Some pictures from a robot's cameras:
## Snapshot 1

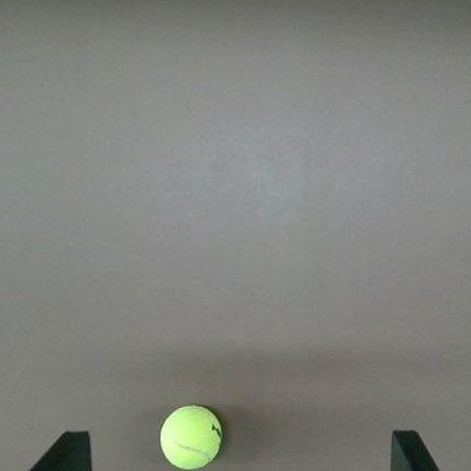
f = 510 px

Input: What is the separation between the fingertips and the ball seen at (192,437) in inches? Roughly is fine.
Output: 15 in
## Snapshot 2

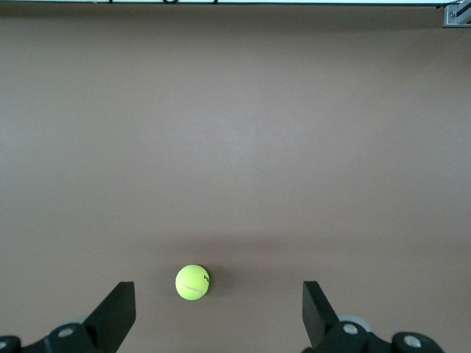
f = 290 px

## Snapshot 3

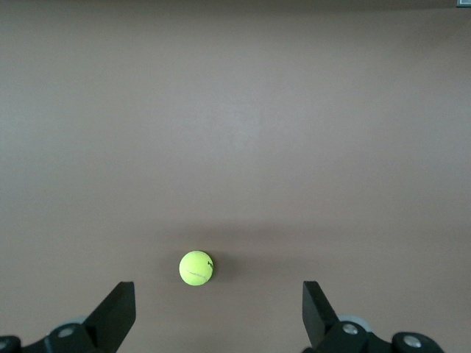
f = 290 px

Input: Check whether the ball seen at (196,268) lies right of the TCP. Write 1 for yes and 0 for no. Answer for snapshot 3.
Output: 0
